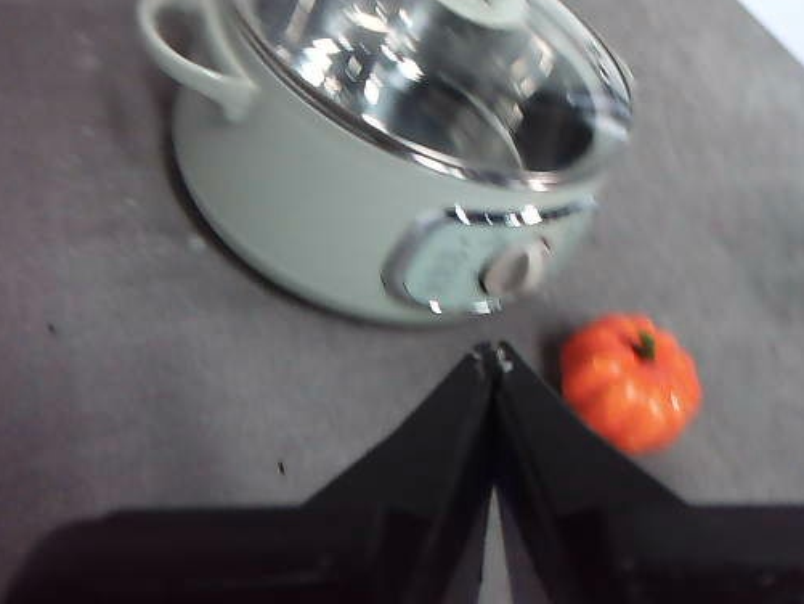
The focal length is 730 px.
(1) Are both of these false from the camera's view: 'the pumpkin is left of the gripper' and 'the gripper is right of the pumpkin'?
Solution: Yes.
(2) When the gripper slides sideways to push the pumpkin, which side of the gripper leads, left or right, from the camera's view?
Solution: Right.
